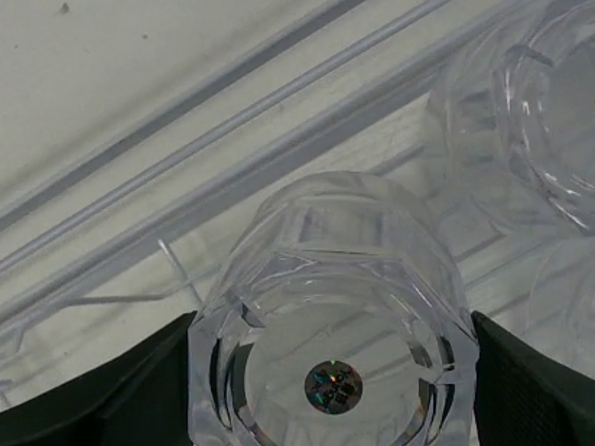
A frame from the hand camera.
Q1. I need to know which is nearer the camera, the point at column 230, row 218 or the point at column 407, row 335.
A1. point at column 407, row 335

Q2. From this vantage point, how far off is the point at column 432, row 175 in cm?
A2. 24.8

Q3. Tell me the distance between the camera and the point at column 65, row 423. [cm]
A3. 7.8

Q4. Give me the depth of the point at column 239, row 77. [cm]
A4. 26.0

